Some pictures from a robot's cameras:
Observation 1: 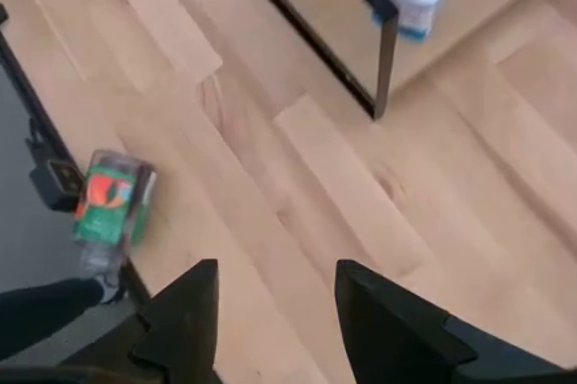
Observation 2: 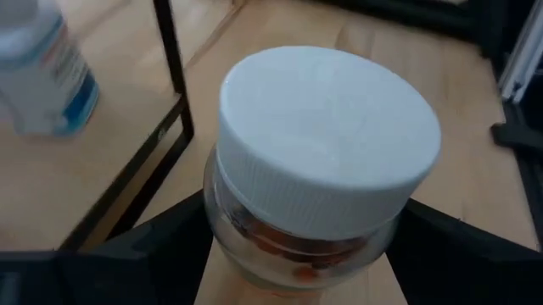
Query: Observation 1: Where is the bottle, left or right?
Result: left
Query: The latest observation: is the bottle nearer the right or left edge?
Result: left
